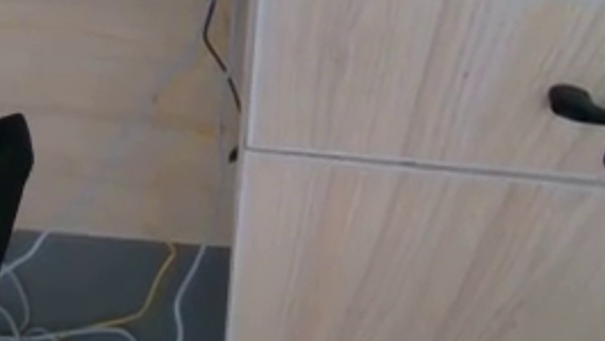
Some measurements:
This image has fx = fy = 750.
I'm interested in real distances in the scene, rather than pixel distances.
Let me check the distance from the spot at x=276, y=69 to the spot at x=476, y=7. 4.2 in.
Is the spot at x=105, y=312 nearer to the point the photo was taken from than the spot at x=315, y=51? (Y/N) N.
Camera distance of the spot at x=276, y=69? 15.9 in.
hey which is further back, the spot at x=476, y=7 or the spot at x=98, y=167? The spot at x=98, y=167.
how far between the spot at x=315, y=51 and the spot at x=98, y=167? 32.9 in.
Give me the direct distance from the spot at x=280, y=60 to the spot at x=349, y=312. 10.1 in.
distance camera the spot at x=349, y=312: 23.1 in.
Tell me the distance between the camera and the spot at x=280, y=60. 15.7 in.
